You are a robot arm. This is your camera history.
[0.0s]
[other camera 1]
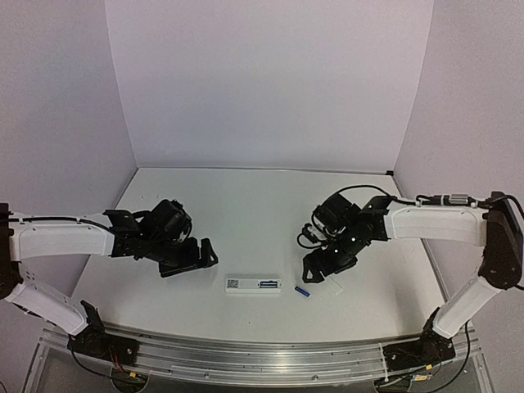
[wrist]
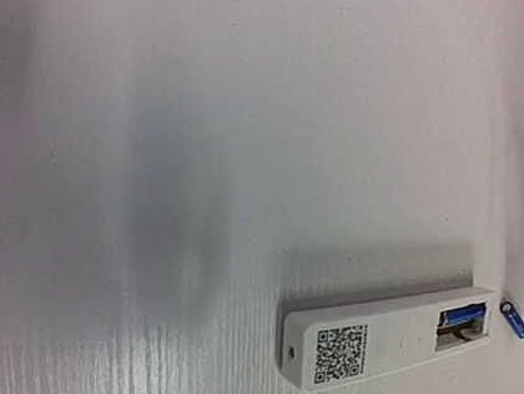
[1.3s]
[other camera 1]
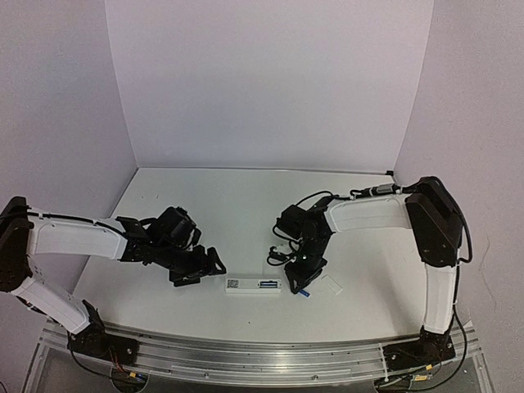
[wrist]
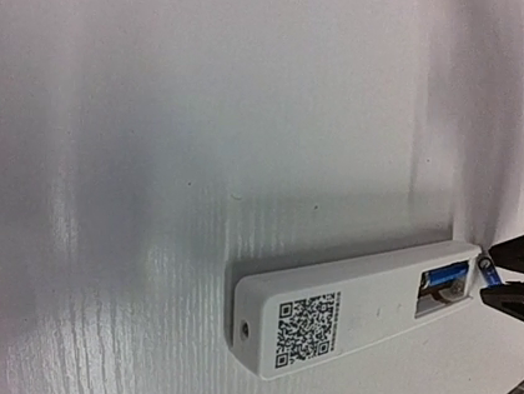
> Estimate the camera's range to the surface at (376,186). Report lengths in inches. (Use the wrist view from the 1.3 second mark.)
Around 7.4in
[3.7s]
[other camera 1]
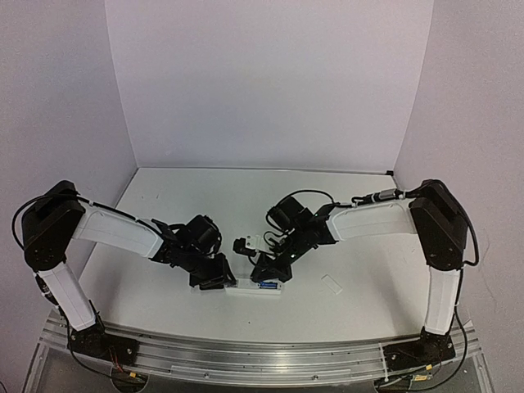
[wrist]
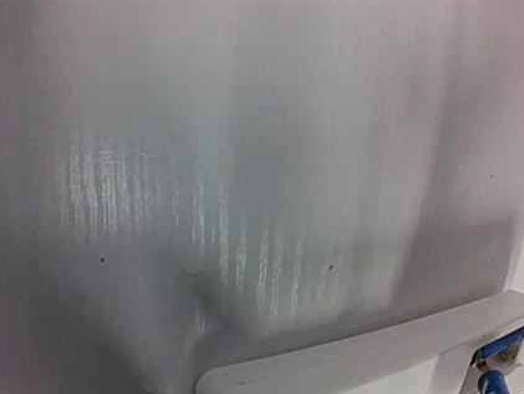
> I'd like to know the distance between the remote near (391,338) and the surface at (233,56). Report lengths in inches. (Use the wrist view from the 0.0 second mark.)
Around 6.1in
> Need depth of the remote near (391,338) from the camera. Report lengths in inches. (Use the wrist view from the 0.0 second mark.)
Around 7.8in
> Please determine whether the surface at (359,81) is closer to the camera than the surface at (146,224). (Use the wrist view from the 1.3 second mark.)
No
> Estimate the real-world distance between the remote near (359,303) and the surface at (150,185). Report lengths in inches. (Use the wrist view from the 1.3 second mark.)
Around 3.6in
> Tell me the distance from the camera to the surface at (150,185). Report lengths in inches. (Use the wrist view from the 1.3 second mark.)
Around 5.2in
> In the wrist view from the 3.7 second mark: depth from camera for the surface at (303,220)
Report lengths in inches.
Around 3.8in
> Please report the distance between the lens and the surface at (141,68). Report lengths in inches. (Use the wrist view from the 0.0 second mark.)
Around 6.6in
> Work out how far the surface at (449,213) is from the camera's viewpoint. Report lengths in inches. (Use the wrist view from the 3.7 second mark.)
Around 5.0in
